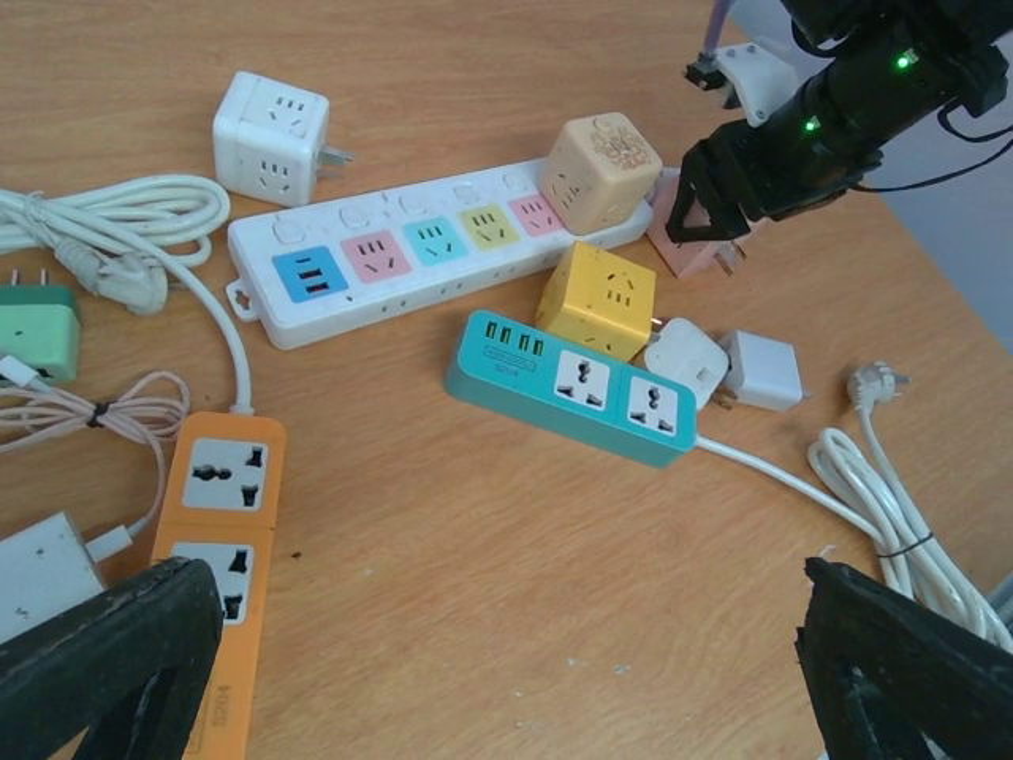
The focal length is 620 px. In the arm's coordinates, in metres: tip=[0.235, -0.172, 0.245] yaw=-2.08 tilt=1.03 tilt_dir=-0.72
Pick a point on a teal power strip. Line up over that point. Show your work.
Teal power strip: pixel (512, 368)
Where the gripper would land: (339, 693)
Offset right in the picture ≈ 0.072 m
Offset up in the picture ≈ 0.174 m
Picture right, in the arm's axes = (cos(yaw), sin(yaw)) = (cos(-2.08), sin(-2.08)) = (-0.487, -0.873)
Picture up, in the arm's axes = (-sin(yaw), cos(yaw)) = (0.873, -0.487)
Move = offset right × picture right + offset up × picture up = 0.072 × (-0.487, -0.873) + 0.174 × (0.873, -0.487) = (0.117, -0.148) m
Target = tip + move = (0.235, -0.172) + (0.117, -0.148) = (0.352, -0.320) m
Distance to move = √(0.117² + (-0.148)²) = 0.189 m
Lined up before the move (within 0.02 m)? 0.189 ≥ 0.02, so no
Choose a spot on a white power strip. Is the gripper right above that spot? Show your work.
White power strip: pixel (333, 268)
Where the gripper would land: (339, 693)
Offset right in the picture ≈ -0.039 m
Offset up in the picture ≈ 0.220 m
Picture right, in the arm's axes = (cos(yaw), sin(yaw)) = (cos(-2.08), sin(-2.08)) = (-0.487, -0.873)
Picture up, in the arm's axes = (-sin(yaw), cos(yaw)) = (0.873, -0.487)
Move = offset right × picture right + offset up × picture up = -0.039 × (-0.487, -0.873) + 0.220 × (0.873, -0.487) = (0.211, -0.073) m
Target = tip + move = (0.235, -0.172) + (0.211, -0.073) = (0.446, -0.245) m
Distance to move = √(0.211² + (-0.073)²) = 0.223 m
Lined up (within 0.02 m)? 0.223 ≥ 0.02, so no
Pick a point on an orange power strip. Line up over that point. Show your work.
Orange power strip: pixel (219, 510)
Where the gripper would land: (339, 693)
Offset right in the picture ≈ -0.068 m
Offset up in the picture ≈ 0.070 m
Picture right, in the arm's axes = (cos(yaw), sin(yaw)) = (cos(-2.08), sin(-2.08)) = (-0.487, -0.873)
Picture up, in the arm's axes = (-sin(yaw), cos(yaw)) = (0.873, -0.487)
Move = offset right × picture right + offset up × picture up = -0.068 × (-0.487, -0.873) + 0.070 × (0.873, -0.487) = (0.094, 0.025) m
Target = tip + move = (0.235, -0.172) + (0.094, 0.025) = (0.329, -0.147) m
Distance to move = √(0.094² + 0.025²) = 0.097 m
Lined up before the move (within 0.02 m)? 0.097 ≥ 0.02, so no
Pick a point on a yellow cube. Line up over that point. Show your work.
Yellow cube: pixel (595, 304)
Where the gripper would land: (339, 693)
Offset right in the picture ≈ 0.116 m
Offset up in the picture ≈ 0.211 m
Picture right, in the arm's axes = (cos(yaw), sin(yaw)) = (cos(-2.08), sin(-2.08)) = (-0.487, -0.873)
Picture up, in the arm's axes = (-sin(yaw), cos(yaw)) = (0.873, -0.487)
Move = offset right × picture right + offset up × picture up = 0.116 × (-0.487, -0.873) + 0.211 × (0.873, -0.487) = (0.128, -0.204) m
Target = tip + move = (0.235, -0.172) + (0.128, -0.204) = (0.363, -0.376) m
Distance to move = √(0.128² + (-0.204)²) = 0.241 m
Lined up before the move (within 0.02 m)? 0.241 ≥ 0.02, so no
